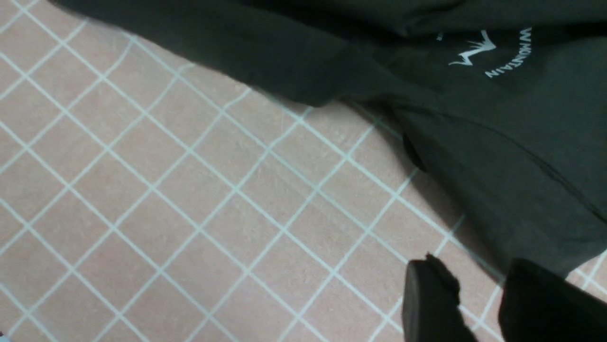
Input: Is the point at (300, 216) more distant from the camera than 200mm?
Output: Yes.
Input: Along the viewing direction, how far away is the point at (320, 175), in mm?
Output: Approx. 339mm.
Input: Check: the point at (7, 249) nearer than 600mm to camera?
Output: Yes.
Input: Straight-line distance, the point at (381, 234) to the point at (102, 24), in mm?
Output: Approx. 294mm.
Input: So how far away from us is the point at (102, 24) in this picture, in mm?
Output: Approx. 372mm.
